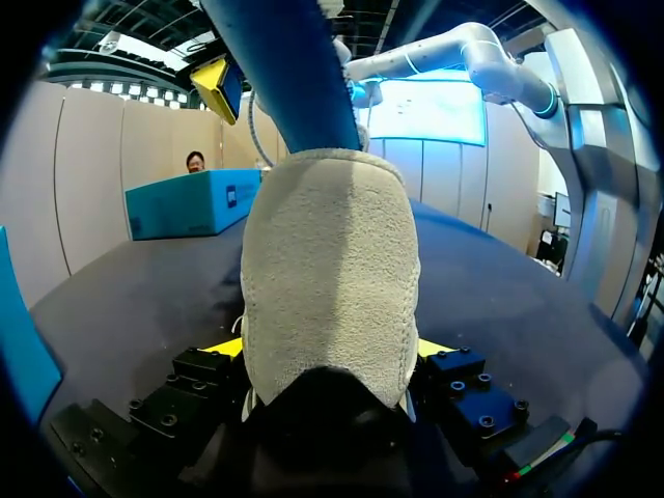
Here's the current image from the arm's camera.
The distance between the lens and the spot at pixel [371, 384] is 0.07 m.
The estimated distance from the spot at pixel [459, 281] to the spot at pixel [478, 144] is 1.61 m.
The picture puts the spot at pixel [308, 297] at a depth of 0.07 m.
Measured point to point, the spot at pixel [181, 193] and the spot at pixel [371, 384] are 0.50 m apart.
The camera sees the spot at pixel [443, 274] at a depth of 0.26 m.
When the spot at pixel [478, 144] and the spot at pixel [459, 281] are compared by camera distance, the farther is the spot at pixel [478, 144].
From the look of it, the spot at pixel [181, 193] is 0.39 m from the camera.
